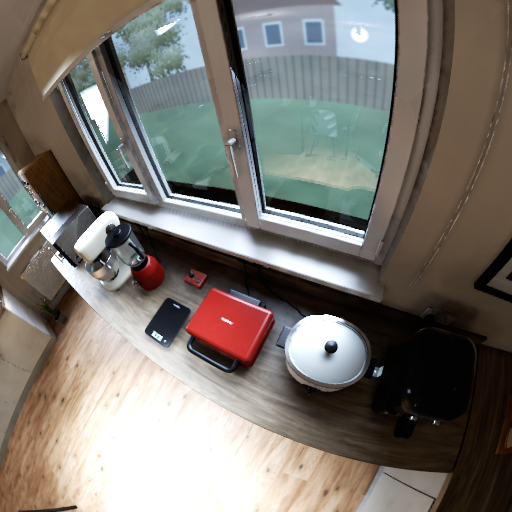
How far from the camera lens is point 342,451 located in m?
0.570

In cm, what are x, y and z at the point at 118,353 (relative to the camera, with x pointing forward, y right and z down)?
(184.4, -136.7, 96.9)

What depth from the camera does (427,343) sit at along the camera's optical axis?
0.498m

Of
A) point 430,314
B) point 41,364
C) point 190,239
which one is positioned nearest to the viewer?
point 430,314

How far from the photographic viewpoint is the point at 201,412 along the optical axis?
1.471 metres

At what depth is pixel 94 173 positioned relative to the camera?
4.023ft

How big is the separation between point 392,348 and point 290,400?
0.456 m

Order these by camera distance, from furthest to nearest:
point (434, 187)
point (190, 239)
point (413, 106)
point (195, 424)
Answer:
1. point (195, 424)
2. point (190, 239)
3. point (434, 187)
4. point (413, 106)

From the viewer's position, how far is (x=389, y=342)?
79.8cm

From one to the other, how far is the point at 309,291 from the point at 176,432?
5.158ft

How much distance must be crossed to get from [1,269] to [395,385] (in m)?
3.579

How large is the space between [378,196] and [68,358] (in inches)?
122.41

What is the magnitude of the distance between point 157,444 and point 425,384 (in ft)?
6.367

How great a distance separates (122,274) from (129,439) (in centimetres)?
151.5

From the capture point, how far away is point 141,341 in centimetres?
95.6

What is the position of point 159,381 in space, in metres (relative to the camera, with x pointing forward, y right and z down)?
(1.656, -0.837, 1.089)

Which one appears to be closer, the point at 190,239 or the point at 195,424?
the point at 190,239

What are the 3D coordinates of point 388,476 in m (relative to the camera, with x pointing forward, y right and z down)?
(0.771, 0.832, 1.385)

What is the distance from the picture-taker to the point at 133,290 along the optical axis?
1152mm

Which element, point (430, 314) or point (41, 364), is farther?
point (41, 364)

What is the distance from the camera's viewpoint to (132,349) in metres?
1.864

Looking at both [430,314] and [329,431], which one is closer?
[329,431]

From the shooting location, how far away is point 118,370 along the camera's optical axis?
173.1 cm
